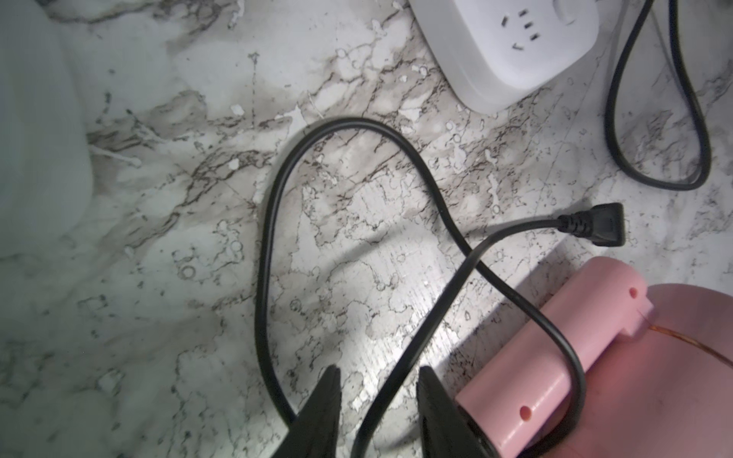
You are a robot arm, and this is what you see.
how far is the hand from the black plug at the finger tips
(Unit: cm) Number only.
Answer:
16.7
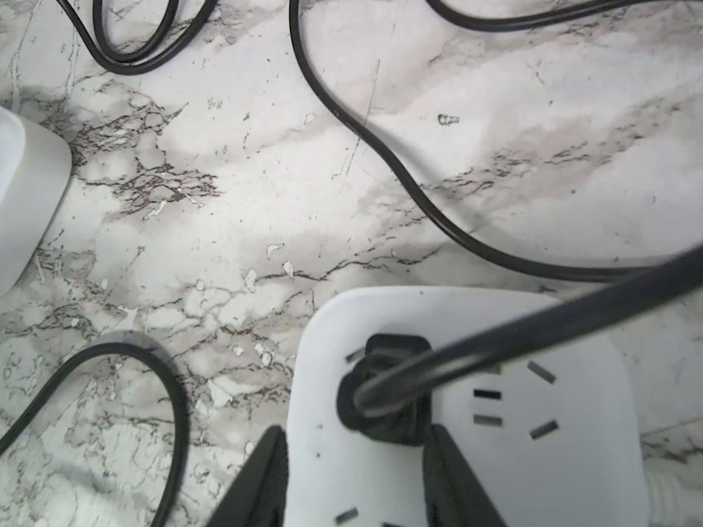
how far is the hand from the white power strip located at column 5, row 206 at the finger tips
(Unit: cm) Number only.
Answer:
22.3
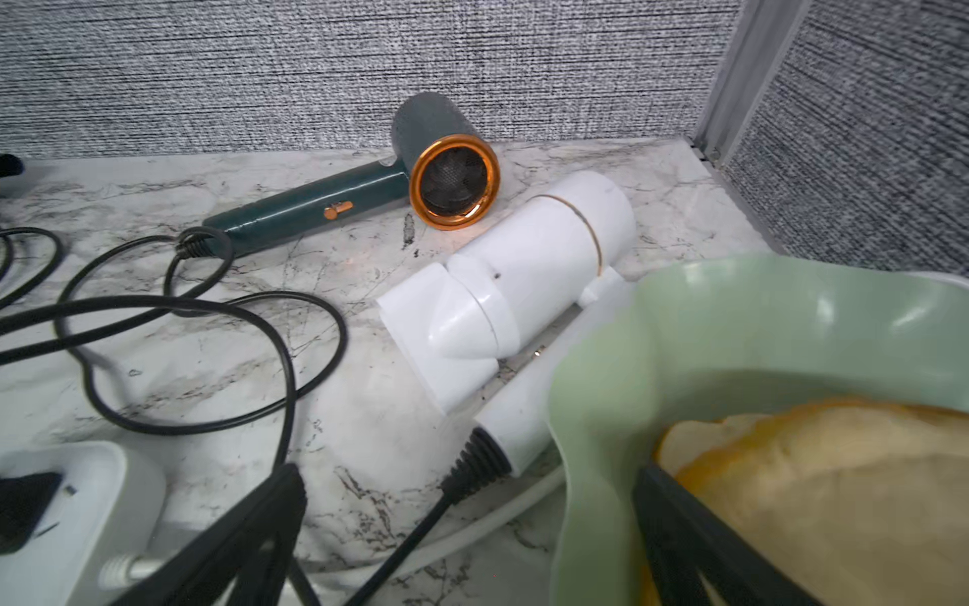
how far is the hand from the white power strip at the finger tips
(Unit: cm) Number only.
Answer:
16.5
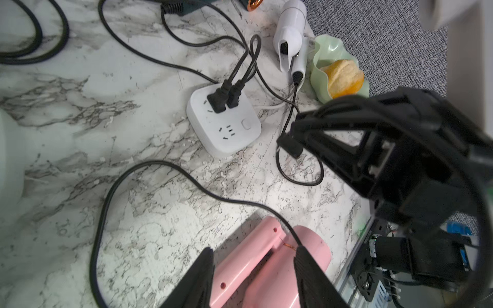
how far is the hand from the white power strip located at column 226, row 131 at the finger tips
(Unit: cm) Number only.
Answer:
17.6
